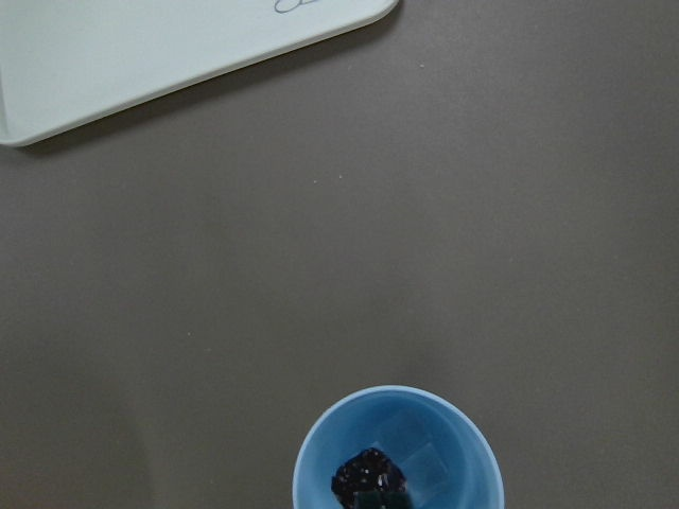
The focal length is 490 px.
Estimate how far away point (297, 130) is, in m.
0.312
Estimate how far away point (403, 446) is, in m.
0.249
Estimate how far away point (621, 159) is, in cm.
28.1
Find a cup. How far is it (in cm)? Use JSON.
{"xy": [441, 453], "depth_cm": 24.1}
